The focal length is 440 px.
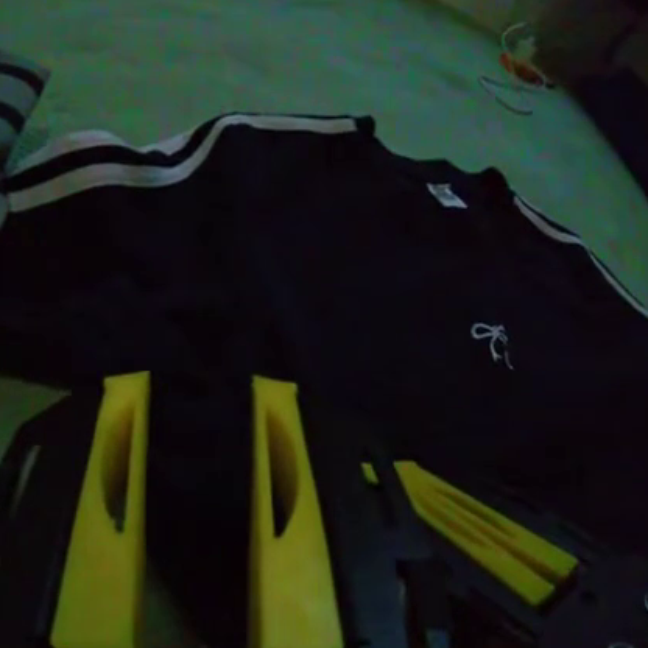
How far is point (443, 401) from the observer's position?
12.92 inches

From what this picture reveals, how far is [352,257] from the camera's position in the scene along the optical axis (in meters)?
0.352

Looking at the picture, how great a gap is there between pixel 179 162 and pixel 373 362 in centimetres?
20.5

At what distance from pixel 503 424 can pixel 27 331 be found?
34.9cm

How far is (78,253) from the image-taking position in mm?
239

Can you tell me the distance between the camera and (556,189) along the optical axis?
2.441 feet

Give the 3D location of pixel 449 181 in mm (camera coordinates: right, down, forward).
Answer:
(138, -153, 467)

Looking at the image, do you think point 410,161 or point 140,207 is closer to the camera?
point 140,207

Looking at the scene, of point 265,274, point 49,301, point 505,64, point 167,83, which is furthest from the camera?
point 505,64

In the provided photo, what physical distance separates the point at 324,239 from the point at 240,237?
7.2cm

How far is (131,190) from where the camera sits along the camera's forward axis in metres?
0.264

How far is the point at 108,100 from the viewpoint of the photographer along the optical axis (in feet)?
1.148

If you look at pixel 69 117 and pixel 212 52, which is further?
pixel 212 52

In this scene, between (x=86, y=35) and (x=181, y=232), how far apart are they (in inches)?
13.36

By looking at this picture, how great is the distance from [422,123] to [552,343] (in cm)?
35.2

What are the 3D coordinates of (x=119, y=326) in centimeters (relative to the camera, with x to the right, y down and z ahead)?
(-11.8, -0.2, 23.8)

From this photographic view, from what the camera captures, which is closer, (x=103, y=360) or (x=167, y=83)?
(x=103, y=360)

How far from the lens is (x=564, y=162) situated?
0.867 meters

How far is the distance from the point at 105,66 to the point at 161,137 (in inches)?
5.29

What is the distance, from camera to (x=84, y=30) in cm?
40.8

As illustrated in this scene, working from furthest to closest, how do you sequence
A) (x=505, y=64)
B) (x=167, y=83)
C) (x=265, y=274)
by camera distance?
(x=505, y=64)
(x=167, y=83)
(x=265, y=274)

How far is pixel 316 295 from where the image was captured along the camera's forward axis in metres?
0.318

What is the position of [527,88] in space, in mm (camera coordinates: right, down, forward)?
(582, -651, 1102)
